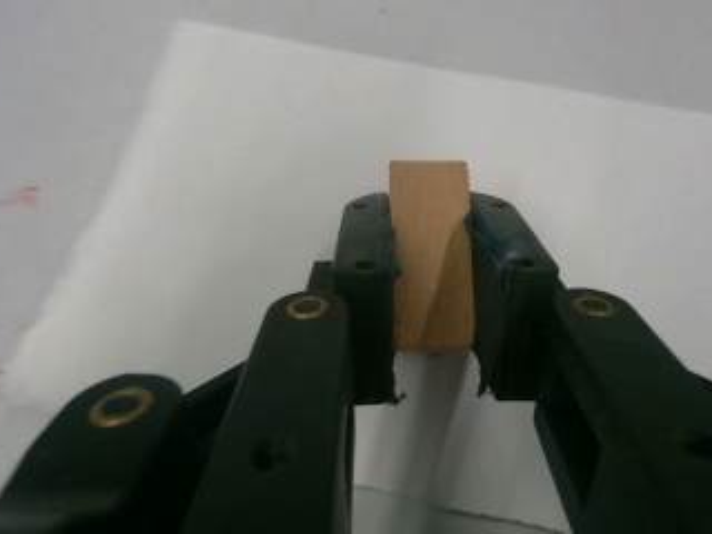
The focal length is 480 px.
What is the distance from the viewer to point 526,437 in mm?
102

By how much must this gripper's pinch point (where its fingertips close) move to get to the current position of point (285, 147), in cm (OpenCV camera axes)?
(-3.2, -2.5, 1.6)

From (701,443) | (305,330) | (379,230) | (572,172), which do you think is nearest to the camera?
(701,443)

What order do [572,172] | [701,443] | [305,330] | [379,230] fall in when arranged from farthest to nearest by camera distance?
[572,172] → [379,230] → [305,330] → [701,443]

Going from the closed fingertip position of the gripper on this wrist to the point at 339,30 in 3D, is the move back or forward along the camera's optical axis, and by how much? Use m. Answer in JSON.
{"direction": "forward", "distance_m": 0.023}

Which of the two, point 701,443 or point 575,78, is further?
point 575,78

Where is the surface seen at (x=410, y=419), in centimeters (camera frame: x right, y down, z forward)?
(1.2, 3.4, 10.6)

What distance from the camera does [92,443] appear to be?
0.057m

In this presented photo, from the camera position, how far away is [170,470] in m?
0.060

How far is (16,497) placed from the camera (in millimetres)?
51

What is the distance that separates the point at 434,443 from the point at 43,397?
8.8cm

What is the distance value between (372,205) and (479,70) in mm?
52

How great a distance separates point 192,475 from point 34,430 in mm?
68

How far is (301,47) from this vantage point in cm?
13.0

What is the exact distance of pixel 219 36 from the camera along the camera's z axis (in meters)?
0.133

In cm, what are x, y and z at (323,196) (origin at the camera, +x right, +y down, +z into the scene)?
(-0.8, -1.7, 11.9)

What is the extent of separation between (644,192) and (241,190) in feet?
0.325

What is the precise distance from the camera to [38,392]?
0.378ft

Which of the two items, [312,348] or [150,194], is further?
[150,194]

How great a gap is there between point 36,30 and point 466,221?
5.06 inches

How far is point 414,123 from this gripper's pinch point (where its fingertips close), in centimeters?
3.5

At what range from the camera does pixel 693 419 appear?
52 mm

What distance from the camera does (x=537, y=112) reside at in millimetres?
119

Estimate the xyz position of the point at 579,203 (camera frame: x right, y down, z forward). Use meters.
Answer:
(0.055, -0.015, 0.113)

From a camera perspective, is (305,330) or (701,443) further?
(305,330)

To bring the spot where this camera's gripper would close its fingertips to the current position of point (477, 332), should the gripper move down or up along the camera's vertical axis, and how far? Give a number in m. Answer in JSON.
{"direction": "down", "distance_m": 0.018}
